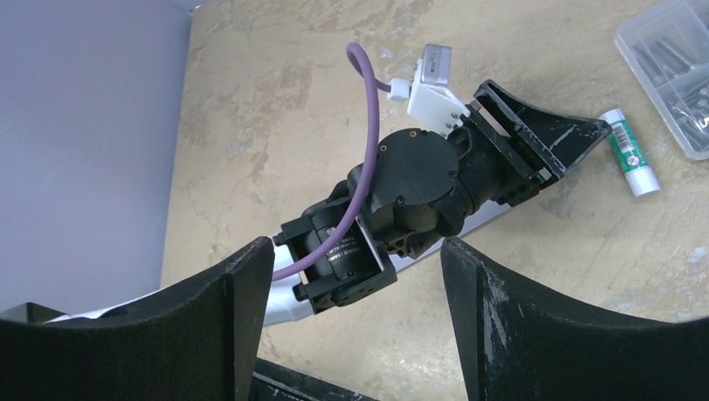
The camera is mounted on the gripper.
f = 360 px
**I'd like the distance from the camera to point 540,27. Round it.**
40 cm

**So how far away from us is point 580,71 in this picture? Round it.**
37 cm

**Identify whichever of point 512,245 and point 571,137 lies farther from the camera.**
Point 512,245

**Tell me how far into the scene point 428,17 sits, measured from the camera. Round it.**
48 cm

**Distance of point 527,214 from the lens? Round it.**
38 cm

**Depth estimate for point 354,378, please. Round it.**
48 cm

